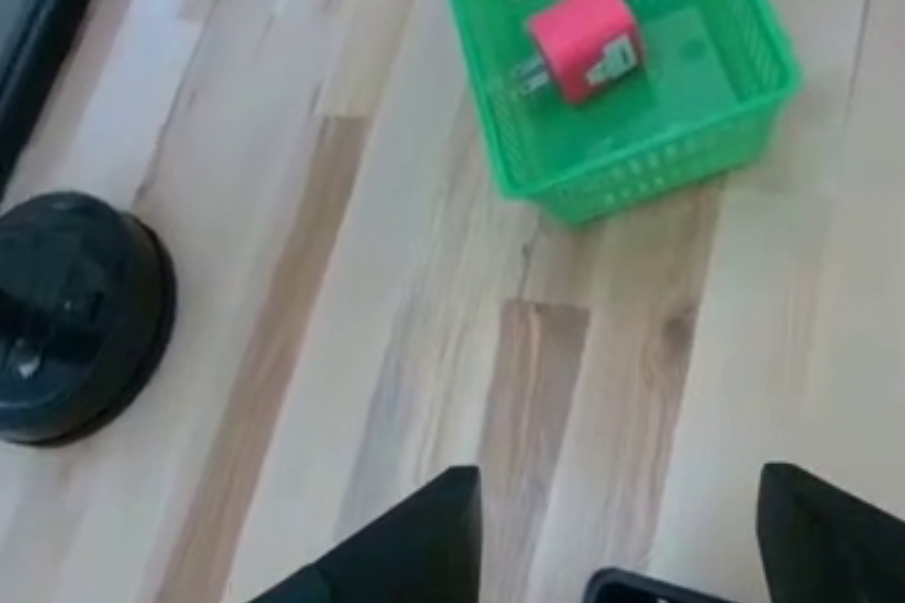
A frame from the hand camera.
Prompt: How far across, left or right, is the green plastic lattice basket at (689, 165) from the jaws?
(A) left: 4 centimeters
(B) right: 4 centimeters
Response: B

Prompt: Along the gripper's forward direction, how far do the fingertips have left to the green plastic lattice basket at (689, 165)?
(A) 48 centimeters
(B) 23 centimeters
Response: B

